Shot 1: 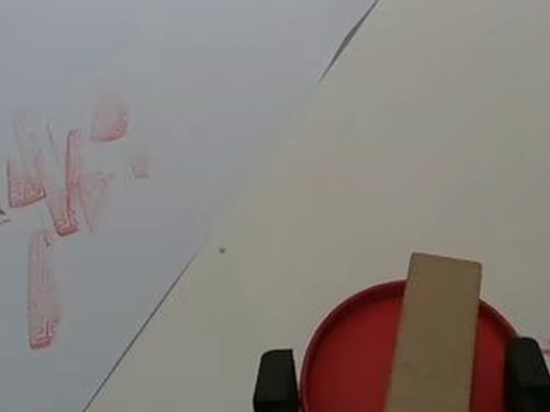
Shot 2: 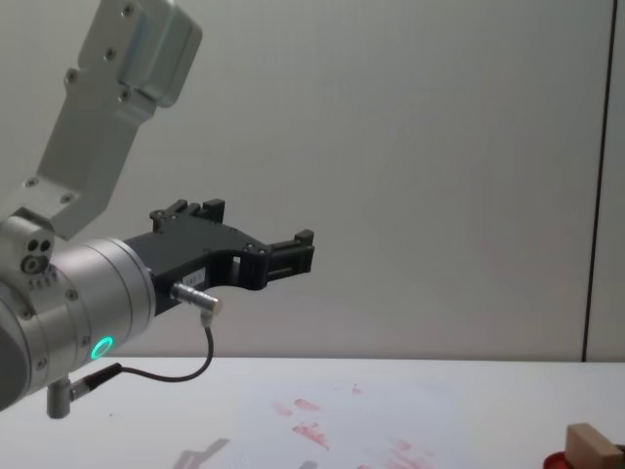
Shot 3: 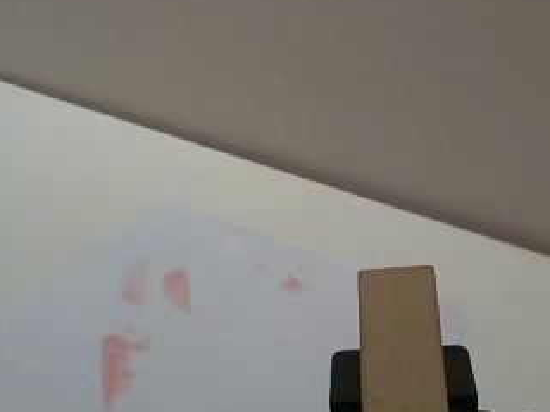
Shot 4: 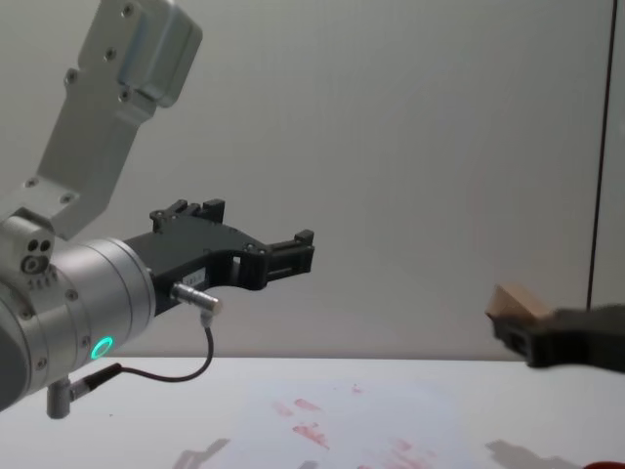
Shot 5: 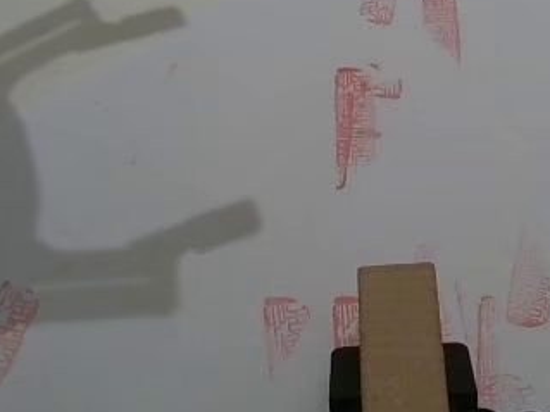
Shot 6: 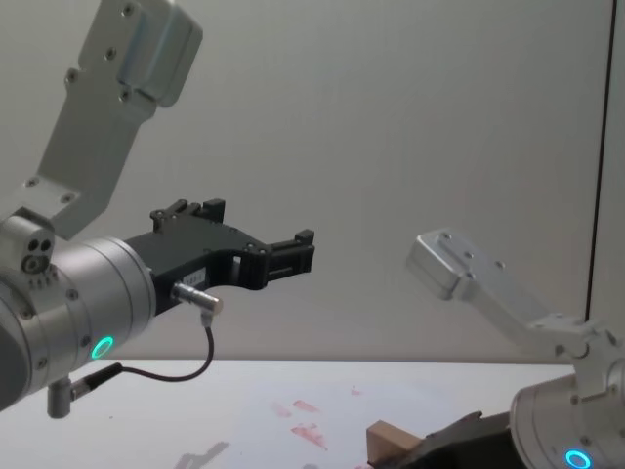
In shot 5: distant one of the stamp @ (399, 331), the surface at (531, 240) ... the surface at (531, 240)
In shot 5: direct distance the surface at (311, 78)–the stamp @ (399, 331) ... 11 centimetres
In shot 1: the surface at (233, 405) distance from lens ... 20 centimetres
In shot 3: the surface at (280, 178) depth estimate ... 46 centimetres
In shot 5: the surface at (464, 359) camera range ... 15 centimetres
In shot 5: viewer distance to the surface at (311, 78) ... 23 centimetres
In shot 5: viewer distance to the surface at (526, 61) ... 23 centimetres
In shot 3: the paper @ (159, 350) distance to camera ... 35 centimetres
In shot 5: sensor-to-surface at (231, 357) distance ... 19 centimetres
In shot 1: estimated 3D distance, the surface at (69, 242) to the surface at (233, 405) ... 8 centimetres
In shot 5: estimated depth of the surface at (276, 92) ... 23 centimetres
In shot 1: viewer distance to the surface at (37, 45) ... 29 centimetres
